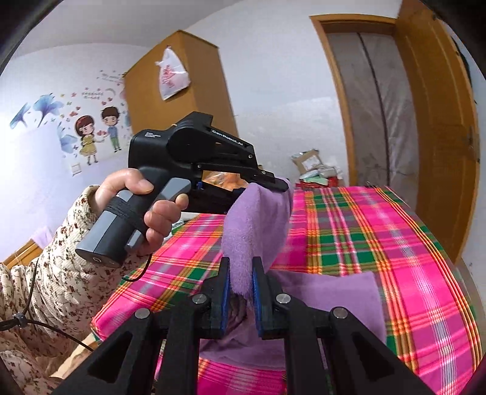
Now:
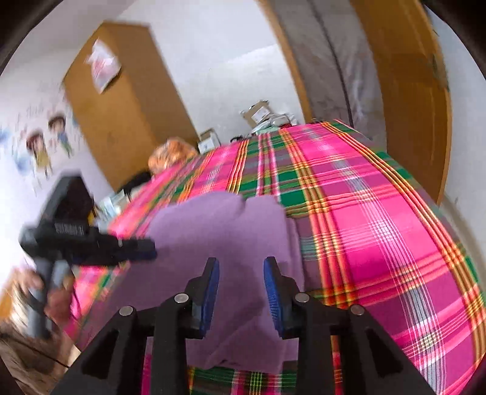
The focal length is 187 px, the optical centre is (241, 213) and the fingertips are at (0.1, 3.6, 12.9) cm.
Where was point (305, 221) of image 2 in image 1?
[377, 275]
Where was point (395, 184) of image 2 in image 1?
[432, 254]
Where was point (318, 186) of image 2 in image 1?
[382, 250]
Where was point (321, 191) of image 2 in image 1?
[385, 254]
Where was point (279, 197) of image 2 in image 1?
[356, 254]
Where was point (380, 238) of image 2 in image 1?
[422, 292]
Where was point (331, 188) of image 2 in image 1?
[391, 253]
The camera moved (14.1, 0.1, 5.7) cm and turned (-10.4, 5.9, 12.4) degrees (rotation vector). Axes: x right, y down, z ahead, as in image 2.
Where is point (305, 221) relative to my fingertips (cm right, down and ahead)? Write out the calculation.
Same point in image 1: (377, 275)
Lens distortion: too large to triangulate
Depth ≈ 22.4 cm
Right of the camera ≈ 8.0 cm
Down from the camera ≈ 1.0 cm
Offset = (right, down, depth) − fingertips = (8.0, 1.0, 22.4) − (0.1, 3.6, 12.9) = (7.9, -2.6, 9.5) cm
Between the fingers? no
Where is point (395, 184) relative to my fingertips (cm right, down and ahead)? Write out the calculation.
Same point in image 1: (432, 254)
Lens distortion: too large to triangulate
Depth ≈ 20.3 cm
Right of the camera ≈ 22.9 cm
Down from the camera ≈ -4.3 cm
Offset = (right, down, depth) − fingertips = (22.9, -4.3, 20.3) − (0.1, 3.6, 12.9) = (22.8, -7.9, 7.4) cm
Between the fingers? no
